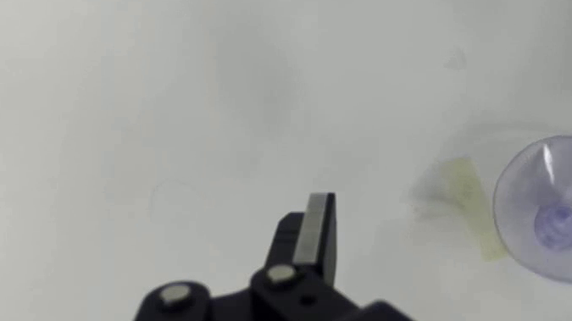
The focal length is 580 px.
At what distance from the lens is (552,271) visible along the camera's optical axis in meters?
0.18

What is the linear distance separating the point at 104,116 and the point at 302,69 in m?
0.07

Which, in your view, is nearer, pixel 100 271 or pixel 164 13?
pixel 164 13

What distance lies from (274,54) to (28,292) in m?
0.14

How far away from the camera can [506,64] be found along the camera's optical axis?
0.520 feet

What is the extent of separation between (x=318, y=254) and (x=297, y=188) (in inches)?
2.74

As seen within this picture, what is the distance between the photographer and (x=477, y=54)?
0.16 m

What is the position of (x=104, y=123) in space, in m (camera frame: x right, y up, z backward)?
(-0.059, 0.013, -0.203)

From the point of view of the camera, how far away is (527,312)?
185 millimetres

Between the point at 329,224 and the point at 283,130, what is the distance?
55mm

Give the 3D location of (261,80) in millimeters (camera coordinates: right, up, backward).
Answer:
(-7, 25, -182)

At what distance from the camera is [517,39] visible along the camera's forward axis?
0.15 m

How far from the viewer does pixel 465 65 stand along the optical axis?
0.16 meters

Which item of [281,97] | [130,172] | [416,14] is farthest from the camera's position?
[130,172]

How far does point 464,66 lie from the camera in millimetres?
162

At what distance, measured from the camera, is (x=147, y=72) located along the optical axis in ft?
0.63

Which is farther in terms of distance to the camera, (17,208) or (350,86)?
(17,208)

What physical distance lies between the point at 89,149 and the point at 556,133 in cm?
15.2

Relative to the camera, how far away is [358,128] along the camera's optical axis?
0.18 m

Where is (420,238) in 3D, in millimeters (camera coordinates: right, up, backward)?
(44, -26, -186)

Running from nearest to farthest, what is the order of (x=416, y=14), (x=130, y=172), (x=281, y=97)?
(x=416, y=14)
(x=281, y=97)
(x=130, y=172)

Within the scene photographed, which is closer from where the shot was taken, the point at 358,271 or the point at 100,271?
the point at 358,271

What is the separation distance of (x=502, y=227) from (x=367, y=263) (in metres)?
0.05
